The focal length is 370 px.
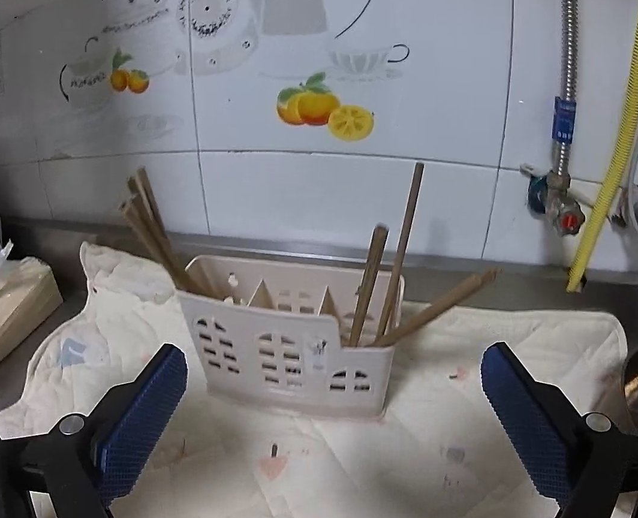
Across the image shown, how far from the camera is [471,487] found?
0.267 metres

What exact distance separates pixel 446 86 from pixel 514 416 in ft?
1.017

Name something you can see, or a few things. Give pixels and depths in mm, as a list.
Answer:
- cream slotted utensil holder (297, 358): 305 mm

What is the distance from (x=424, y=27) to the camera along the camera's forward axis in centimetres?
28.2

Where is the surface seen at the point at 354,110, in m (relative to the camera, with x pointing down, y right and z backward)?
(-0.145, 0.034, -0.340)

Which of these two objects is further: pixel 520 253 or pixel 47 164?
pixel 47 164

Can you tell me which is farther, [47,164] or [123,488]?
[47,164]

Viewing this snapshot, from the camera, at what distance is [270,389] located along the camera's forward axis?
0.338 metres

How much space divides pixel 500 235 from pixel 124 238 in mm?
472

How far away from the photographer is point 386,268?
39.5 centimetres

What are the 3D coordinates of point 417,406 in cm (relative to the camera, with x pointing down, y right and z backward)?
(15.5, 10.2, -35.5)

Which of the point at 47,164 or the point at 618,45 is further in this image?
the point at 47,164

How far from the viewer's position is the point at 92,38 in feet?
1.116

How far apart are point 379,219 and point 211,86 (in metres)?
0.234

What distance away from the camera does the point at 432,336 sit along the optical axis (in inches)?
15.83

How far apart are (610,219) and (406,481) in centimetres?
35.4

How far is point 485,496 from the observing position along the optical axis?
256 mm

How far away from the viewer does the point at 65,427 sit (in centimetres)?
6.4
